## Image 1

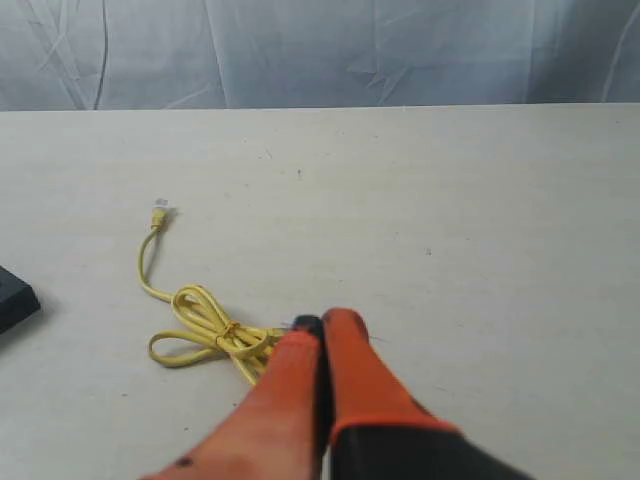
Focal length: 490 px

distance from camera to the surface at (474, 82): 0.76 metres
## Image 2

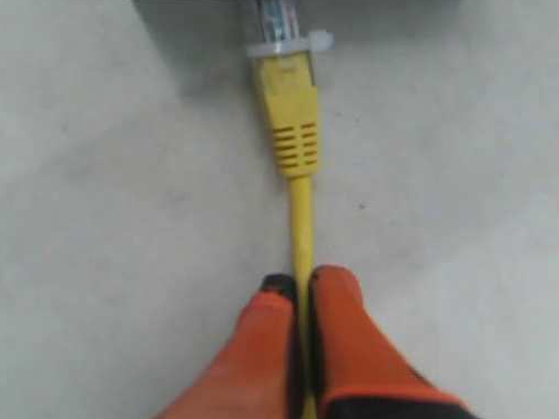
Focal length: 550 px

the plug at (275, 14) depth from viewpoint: 0.10 metres
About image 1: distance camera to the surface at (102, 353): 0.34 metres
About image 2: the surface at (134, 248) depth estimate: 0.13 metres
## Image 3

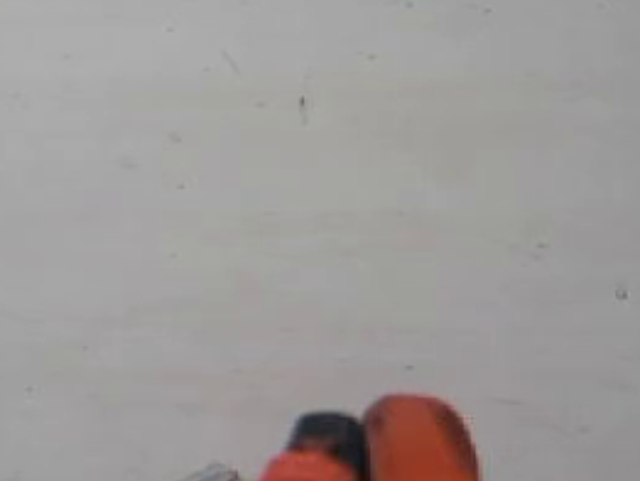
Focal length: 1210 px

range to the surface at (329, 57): 0.57 metres
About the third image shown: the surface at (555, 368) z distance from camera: 0.39 metres
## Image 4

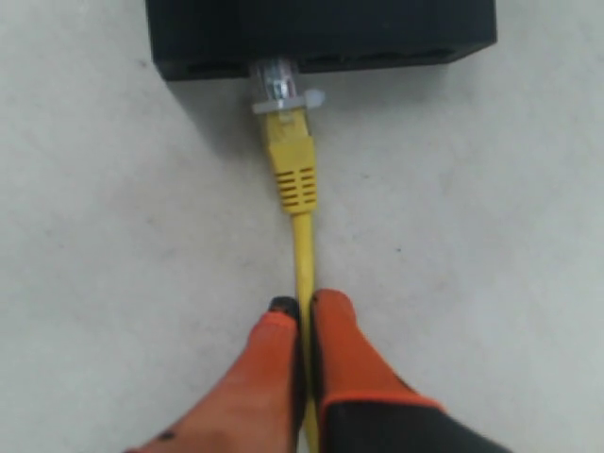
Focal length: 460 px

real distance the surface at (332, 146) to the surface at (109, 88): 0.06 metres
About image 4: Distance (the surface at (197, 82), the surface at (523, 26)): 0.10 metres
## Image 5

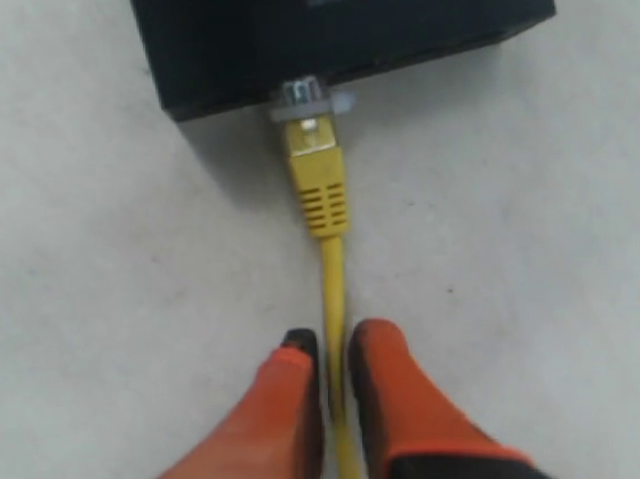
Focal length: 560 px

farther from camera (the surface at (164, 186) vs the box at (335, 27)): the surface at (164, 186)
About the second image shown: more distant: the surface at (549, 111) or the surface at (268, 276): the surface at (549, 111)
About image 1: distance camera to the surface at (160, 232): 0.46 metres
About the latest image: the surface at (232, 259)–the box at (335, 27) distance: 0.06 metres
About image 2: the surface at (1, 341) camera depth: 0.12 metres
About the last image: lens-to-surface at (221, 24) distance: 0.10 metres
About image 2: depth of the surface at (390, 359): 0.08 metres
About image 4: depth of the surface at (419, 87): 0.14 metres
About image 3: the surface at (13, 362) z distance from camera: 0.42 metres
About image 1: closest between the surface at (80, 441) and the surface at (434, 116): the surface at (80, 441)
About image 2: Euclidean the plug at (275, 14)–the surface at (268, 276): 0.05 metres
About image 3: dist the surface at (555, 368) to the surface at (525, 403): 0.02 metres
